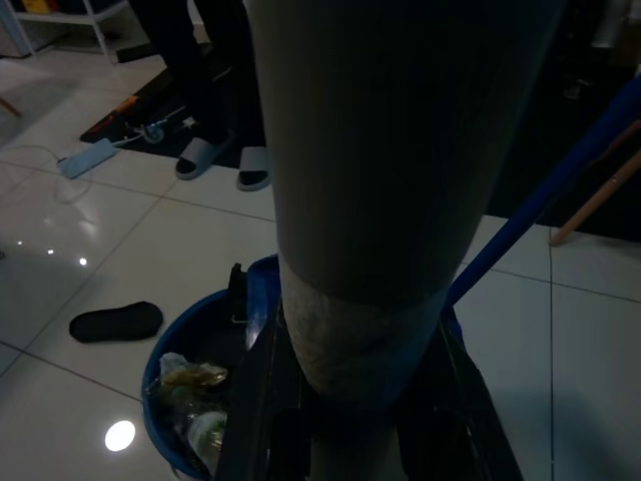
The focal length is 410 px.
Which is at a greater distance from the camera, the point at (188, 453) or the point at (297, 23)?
point at (188, 453)
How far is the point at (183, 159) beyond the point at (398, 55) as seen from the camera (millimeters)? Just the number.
1297
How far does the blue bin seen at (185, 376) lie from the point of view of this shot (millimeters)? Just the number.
575
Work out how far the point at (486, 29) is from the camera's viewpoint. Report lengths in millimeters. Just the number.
43
